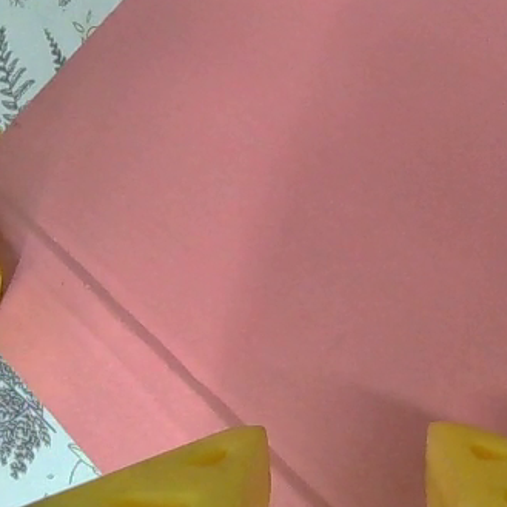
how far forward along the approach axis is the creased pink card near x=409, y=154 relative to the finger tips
5.5 cm
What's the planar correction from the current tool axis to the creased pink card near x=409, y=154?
right: 1.4 cm, up: 3.0 cm
